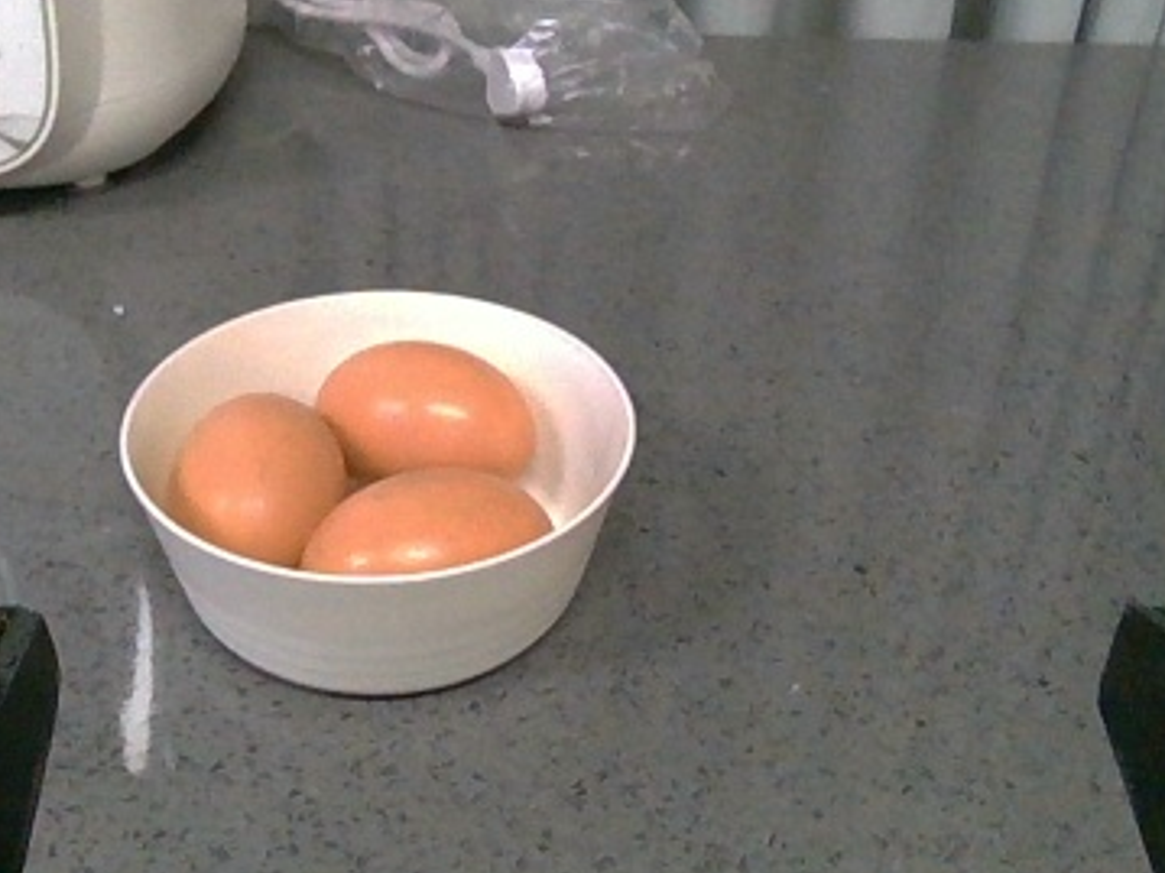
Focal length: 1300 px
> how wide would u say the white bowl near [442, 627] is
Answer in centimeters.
Roughly 10.9 cm.
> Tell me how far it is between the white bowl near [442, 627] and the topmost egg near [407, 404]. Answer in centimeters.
It's about 7.1 cm.
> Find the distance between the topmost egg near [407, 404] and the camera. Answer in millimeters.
Estimated at 322 mm.
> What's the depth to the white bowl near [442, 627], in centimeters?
Maybe 26.8 cm.
